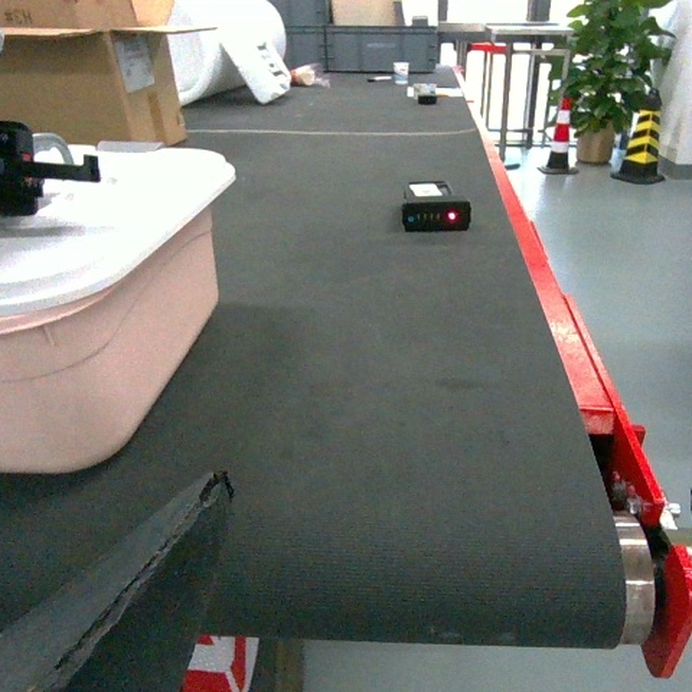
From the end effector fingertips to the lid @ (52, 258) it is 12.6 inches.
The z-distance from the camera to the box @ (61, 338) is 13.1 inches.
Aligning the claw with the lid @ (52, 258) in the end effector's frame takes 8.4 inches to the left and 1.8 inches down.
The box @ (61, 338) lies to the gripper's left.
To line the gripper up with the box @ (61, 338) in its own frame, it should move 8.3 inches to the left and 3.4 inches down.
